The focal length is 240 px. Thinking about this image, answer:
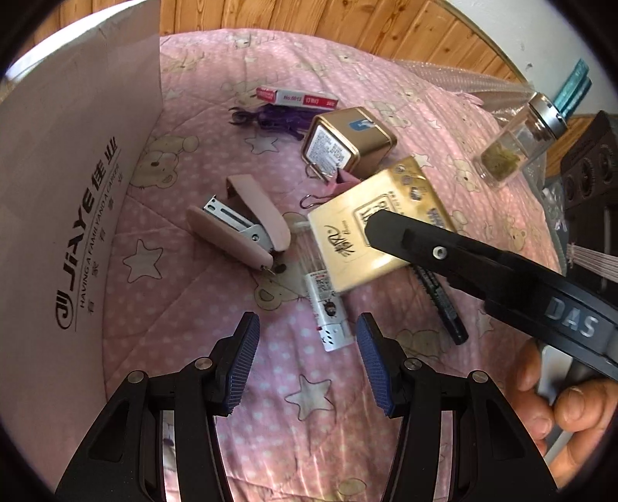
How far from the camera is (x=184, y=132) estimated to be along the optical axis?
16.2cm

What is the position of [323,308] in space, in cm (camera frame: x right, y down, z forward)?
(1.0, 3.0, 13.5)

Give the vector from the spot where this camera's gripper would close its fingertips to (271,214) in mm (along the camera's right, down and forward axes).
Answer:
(-19, -58, 2)

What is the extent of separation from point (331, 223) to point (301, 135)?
0.336 feet

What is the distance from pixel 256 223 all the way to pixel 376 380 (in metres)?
0.100

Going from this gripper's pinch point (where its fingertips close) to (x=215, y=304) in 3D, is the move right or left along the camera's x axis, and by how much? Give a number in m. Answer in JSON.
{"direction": "left", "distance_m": 0.050}

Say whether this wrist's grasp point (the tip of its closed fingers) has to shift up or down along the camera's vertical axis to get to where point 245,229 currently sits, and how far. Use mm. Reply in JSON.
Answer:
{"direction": "up", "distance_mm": 49}

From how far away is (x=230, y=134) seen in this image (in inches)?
6.79

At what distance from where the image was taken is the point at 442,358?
0.150 meters

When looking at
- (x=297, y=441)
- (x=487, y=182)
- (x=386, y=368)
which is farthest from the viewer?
(x=487, y=182)

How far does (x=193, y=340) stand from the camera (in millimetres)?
114

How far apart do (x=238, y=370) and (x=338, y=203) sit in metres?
0.099

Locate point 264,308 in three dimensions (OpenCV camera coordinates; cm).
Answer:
(-2.4, 3.0, 13.2)

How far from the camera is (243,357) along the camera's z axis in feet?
0.296

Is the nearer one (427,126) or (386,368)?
(386,368)

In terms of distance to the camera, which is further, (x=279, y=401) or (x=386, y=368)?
(x=279, y=401)

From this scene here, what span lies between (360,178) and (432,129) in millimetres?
220

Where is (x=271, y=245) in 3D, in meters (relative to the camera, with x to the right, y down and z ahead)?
(-0.019, -0.005, 0.127)

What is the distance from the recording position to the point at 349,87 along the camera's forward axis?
0.260m

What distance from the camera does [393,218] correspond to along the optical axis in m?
0.101

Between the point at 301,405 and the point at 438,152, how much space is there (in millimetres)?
316

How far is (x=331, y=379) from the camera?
12.7cm

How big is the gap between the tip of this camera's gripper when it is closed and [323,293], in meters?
0.019

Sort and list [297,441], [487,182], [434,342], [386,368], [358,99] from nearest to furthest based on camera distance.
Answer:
[386,368] < [297,441] < [434,342] < [358,99] < [487,182]

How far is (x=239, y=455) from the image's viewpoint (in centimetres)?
9.4

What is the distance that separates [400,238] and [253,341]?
8.3 cm

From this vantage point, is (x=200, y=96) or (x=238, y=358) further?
(x=200, y=96)
